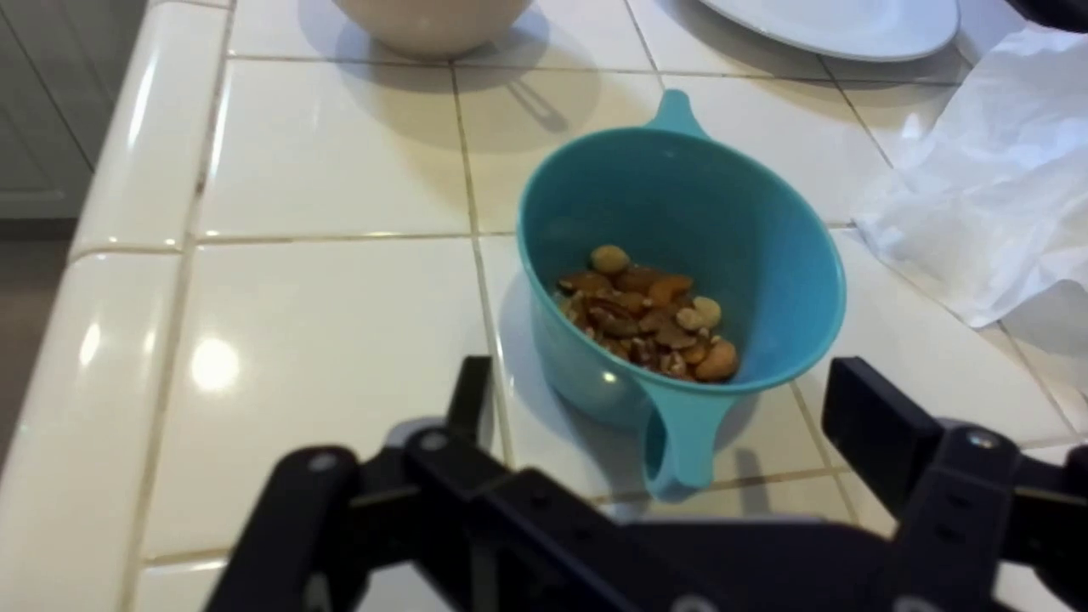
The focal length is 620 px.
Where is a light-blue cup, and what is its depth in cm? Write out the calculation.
Location: (648, 189)
Edges: (561, 396), (764, 166)
Apparent span = sqrt((764 - 561)^2 + (396 - 166)^2) = 307 px
True span: about 10.0 cm
Distance = focal length * true span / apparent span = 620 * 10.0 / 307 = 20.2 cm
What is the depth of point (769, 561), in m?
0.088
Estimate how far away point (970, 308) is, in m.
0.269
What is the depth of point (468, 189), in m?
0.263
